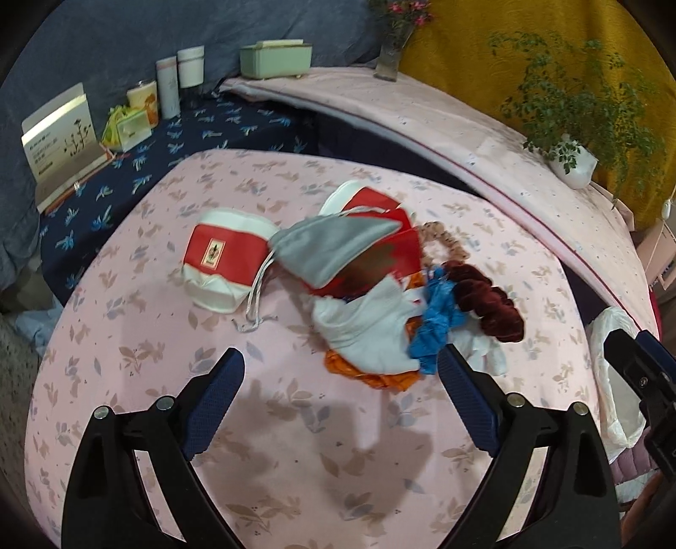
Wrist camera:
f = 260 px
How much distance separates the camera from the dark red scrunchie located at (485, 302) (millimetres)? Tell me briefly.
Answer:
168 millimetres from the camera.
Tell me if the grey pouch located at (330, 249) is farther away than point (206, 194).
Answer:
no
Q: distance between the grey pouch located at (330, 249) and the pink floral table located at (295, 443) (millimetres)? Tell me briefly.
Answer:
It's about 137 millimetres.
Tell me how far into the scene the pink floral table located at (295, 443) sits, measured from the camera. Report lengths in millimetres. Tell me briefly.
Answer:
Maybe 153 millimetres.
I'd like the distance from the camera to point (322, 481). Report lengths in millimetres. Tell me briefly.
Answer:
It's roughly 138 millimetres from the lens.
